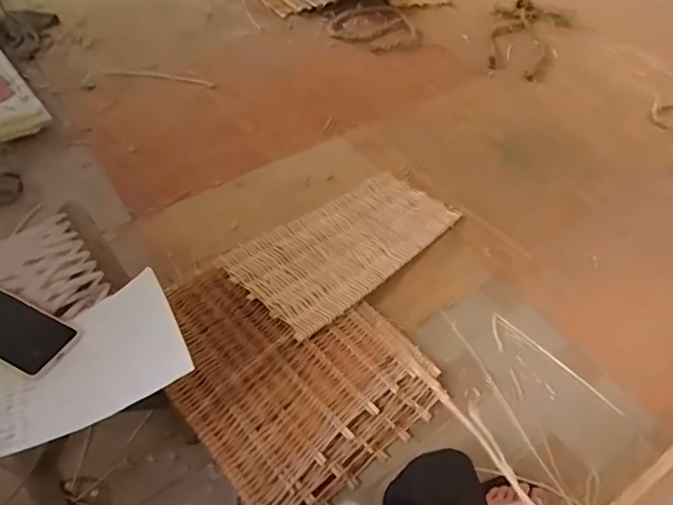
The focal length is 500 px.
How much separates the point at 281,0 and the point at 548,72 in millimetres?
905

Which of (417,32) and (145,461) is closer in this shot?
(145,461)

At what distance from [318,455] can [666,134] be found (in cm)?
123.7

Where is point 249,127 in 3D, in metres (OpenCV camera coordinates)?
(-0.241, -0.346, 1.394)

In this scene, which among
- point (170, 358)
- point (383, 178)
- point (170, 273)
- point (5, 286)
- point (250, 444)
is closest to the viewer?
point (170, 358)

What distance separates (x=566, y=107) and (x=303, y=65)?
77.2 centimetres

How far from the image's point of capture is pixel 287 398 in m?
0.804

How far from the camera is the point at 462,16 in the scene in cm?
168.1

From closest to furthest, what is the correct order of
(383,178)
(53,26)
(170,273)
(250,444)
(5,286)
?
(5,286), (250,444), (170,273), (383,178), (53,26)

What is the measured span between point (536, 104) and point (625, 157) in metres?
0.289

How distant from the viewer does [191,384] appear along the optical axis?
2.649ft

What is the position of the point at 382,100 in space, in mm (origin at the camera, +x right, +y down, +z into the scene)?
(134, -441, 1456)

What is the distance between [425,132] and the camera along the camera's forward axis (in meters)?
1.377

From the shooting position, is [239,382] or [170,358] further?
[239,382]

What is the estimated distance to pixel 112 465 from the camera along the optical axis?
0.801m

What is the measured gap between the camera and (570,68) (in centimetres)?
151.3

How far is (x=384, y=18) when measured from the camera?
1672 millimetres

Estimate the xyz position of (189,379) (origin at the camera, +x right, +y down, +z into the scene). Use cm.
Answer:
(-23.7, 20.4, 81.1)

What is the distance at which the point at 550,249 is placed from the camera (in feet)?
3.733

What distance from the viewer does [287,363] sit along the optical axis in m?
0.838

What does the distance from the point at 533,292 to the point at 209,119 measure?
95.8 cm

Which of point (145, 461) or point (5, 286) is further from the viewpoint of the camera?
point (145, 461)

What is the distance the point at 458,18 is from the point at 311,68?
1.862ft
